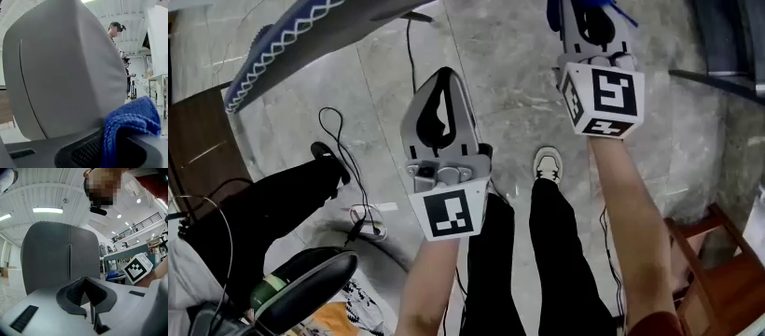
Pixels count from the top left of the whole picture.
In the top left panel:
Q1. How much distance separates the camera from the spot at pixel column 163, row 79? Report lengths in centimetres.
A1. The camera is 64.6 centimetres from the spot at pixel column 163, row 79.

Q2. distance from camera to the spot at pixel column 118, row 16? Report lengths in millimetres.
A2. Maybe 2069 millimetres.

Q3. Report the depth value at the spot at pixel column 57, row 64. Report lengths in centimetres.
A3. 16.4 centimetres.

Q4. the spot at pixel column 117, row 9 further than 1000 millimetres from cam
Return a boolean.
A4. True

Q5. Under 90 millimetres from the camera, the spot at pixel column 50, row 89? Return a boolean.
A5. False

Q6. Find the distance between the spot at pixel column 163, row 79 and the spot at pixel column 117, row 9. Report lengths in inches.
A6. I'd say 98.6 inches.

